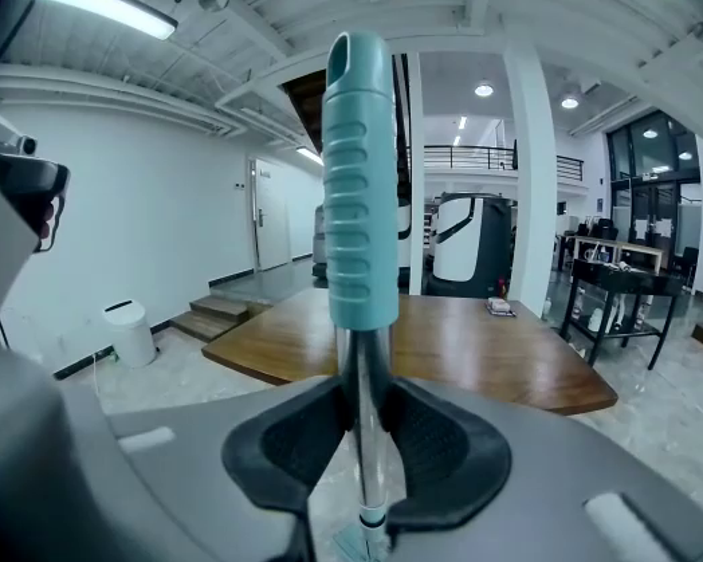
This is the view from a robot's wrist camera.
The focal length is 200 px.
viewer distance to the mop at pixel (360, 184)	5.8 centimeters
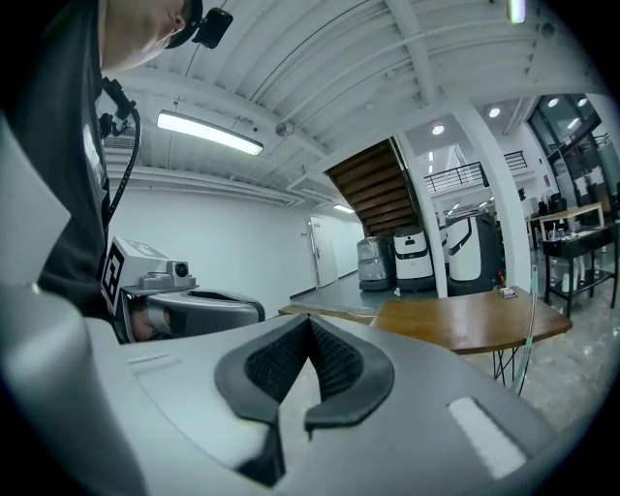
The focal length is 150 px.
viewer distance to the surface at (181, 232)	183.2 centimeters
